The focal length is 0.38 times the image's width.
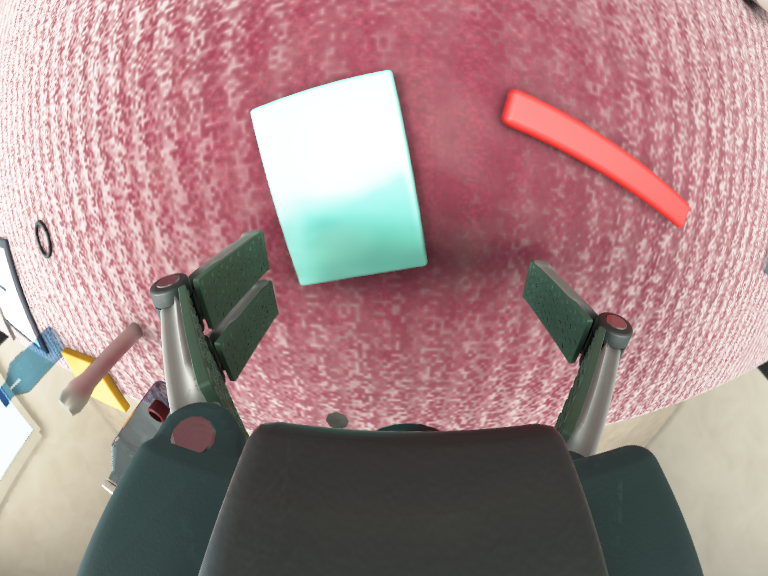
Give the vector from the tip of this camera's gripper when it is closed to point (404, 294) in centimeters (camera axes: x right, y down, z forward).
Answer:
(0.7, 1.3, 5.5)

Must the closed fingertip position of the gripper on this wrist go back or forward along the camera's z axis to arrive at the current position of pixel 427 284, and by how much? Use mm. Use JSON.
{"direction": "forward", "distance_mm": 49}

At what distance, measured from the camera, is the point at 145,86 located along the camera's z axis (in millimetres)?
146

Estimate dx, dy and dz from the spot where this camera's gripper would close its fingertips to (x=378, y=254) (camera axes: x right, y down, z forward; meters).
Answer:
(-0.013, -0.016, 0.031)

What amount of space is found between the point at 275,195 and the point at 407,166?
0.093m

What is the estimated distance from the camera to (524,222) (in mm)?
197

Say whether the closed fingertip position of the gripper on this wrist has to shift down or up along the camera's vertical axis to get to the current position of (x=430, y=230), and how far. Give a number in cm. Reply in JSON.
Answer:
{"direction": "up", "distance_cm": 3.4}

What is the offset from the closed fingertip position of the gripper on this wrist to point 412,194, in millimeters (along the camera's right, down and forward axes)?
(10, -54, 10)

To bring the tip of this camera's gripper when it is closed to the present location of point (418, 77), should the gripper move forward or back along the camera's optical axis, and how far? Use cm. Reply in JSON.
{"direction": "back", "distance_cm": 2.1}

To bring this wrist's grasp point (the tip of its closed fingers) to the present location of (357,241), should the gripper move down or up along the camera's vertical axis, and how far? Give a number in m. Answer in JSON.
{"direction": "up", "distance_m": 0.025}

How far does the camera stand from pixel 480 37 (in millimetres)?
136

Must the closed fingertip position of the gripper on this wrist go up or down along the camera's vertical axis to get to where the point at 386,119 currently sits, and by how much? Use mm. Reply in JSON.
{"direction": "up", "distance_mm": 99}

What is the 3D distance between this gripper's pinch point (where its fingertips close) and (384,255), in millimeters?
36

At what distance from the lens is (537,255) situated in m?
0.208

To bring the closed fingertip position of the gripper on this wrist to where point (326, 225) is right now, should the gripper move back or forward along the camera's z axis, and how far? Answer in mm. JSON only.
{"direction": "forward", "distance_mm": 22}

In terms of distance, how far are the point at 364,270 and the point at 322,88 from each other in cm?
13.2

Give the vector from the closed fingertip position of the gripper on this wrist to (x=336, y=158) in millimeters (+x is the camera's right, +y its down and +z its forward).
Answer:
(-40, -77, 0)

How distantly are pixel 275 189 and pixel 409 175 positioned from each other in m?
0.093

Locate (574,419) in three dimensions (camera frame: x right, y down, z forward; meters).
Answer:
(0.054, 0.037, 0.064)

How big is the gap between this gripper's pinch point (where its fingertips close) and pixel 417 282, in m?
0.052
